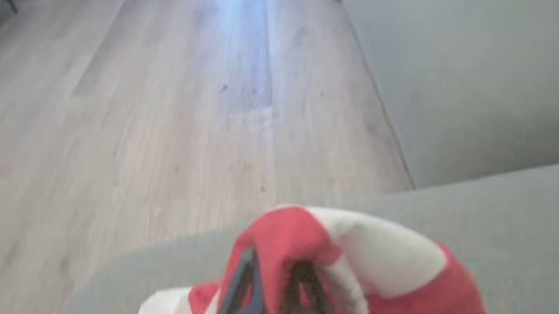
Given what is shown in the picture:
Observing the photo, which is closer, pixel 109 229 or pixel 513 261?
pixel 513 261

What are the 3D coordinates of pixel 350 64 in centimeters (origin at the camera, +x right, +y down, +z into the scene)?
(22.0, -28.3, 130.4)

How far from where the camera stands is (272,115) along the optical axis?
117.3 cm

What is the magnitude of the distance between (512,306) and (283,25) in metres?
1.47

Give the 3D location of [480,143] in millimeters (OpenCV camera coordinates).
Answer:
(254, -17, 511)

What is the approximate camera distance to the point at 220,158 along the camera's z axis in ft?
3.51

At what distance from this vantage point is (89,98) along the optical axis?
1446 millimetres

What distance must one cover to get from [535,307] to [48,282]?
3.112 ft

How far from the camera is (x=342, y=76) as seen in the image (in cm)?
126.3

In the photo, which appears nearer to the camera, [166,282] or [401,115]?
[166,282]

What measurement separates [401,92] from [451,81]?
209mm

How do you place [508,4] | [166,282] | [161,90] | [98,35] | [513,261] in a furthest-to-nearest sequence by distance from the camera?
[98,35] → [161,90] → [508,4] → [166,282] → [513,261]

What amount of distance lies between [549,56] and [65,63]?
5.715ft

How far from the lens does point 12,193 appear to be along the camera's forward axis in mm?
1122

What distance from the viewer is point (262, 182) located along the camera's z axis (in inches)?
38.44

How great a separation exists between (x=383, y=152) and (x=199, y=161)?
479mm

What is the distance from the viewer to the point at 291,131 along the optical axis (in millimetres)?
1106

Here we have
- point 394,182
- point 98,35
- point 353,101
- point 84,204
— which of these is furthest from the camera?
point 98,35

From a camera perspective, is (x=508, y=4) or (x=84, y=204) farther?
(x=84, y=204)

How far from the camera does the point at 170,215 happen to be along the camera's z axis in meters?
0.95

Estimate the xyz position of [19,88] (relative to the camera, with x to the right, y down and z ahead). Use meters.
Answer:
(-1.045, -0.276, 1.618)

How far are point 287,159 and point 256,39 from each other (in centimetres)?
68.5

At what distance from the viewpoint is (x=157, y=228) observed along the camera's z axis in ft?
3.02
